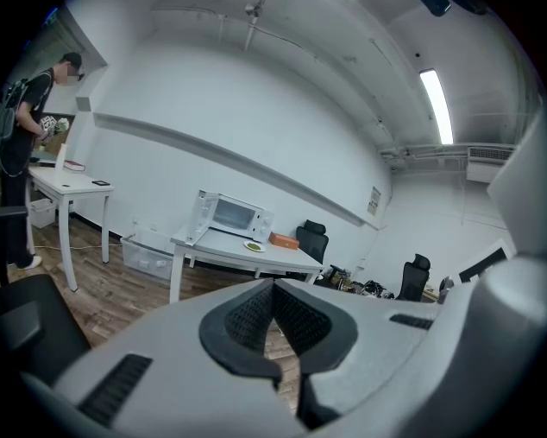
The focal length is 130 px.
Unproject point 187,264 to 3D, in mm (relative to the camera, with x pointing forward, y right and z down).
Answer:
(1450, -1101, 591)

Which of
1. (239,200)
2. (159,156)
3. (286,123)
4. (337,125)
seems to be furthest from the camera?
(337,125)

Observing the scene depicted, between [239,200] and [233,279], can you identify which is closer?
[239,200]

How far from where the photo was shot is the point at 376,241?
2725 mm

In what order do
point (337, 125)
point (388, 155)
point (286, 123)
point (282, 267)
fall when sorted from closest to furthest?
point (282, 267)
point (286, 123)
point (337, 125)
point (388, 155)

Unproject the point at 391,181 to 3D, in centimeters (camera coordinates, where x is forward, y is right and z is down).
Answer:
(268.4, 311.3, -97.6)

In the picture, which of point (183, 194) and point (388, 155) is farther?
point (388, 155)

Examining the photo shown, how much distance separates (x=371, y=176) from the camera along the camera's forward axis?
227.8 cm

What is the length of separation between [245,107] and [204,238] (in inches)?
60.83

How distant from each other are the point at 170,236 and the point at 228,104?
1703 mm

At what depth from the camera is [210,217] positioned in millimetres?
820

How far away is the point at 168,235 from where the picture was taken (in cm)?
131.8

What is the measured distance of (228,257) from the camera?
0.634 metres

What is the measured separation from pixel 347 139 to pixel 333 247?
1982mm

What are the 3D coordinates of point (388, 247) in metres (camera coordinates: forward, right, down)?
(2.422, 2.678, 0.670)

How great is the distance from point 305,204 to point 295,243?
3.128 ft

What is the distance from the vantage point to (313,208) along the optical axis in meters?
2.002

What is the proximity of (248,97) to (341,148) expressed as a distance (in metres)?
1.593

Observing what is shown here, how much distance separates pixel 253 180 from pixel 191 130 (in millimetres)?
924

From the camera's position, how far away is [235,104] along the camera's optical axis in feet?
3.922

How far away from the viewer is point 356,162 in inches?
80.58

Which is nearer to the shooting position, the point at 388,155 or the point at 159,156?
the point at 159,156

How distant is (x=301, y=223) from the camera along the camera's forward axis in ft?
6.436
